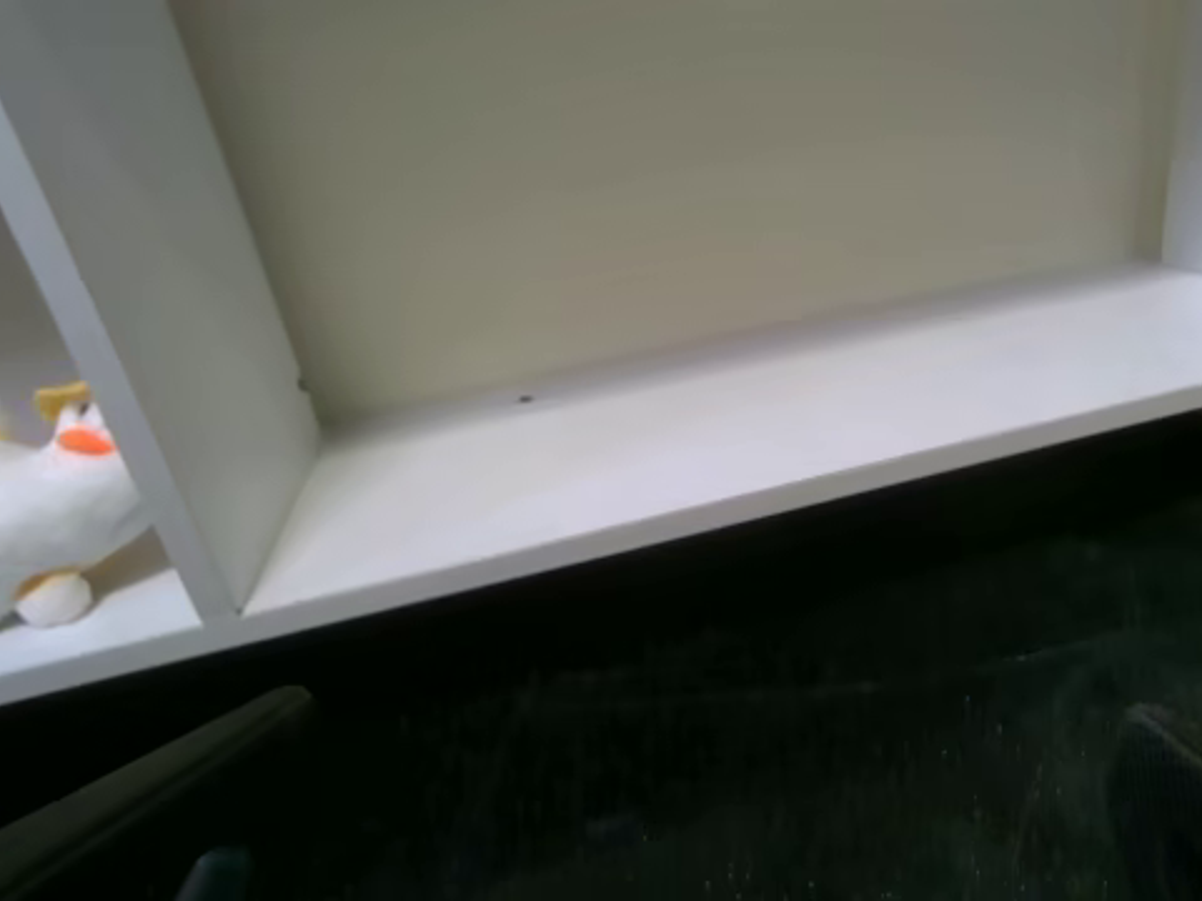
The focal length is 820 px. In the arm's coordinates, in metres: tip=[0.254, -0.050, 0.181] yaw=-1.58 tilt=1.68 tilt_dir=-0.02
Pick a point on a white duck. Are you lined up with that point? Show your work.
White duck: at (8, 514)
Where the gripper would land if lowered straight down: below the image
Error right in the image: about -0.277 m
Error up in the image: about 0.156 m
Image right, in the arm's axes = (cos(yaw), sin(yaw)) = (cos(-1.58), sin(-1.58)) = (-0.009, -1.000)
Image up, in the arm's axes = (-sin(yaw), cos(yaw)) = (1.000, -0.009)
Move = error right * image right + error up * image up = -0.277 * (-0.009, -1.000) + 0.156 * (1.000, -0.009) = (0.158, 0.276) m
New position = tip + move = (0.254, -0.050) + (0.158, 0.276) = (0.412, 0.226) m
Distance to move = sqrt(0.158^2 + 0.276^2) = 0.318 m
Lined up (within 0.02 m)? 0.318 >= 0.02, so no
